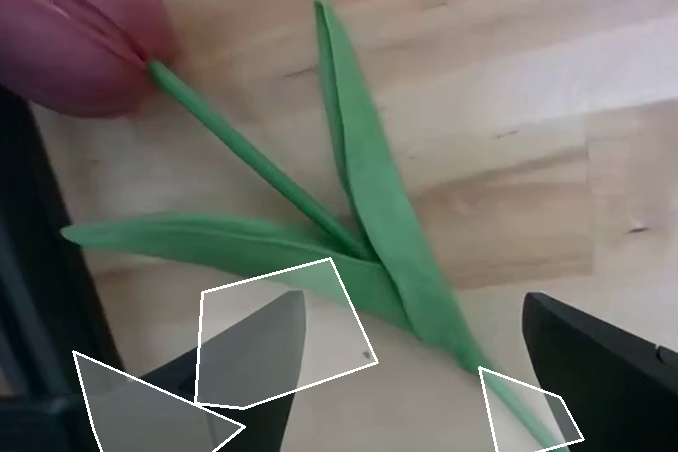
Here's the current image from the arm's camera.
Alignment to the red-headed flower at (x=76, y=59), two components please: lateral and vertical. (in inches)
2.9 inches left, then 2.4 inches up
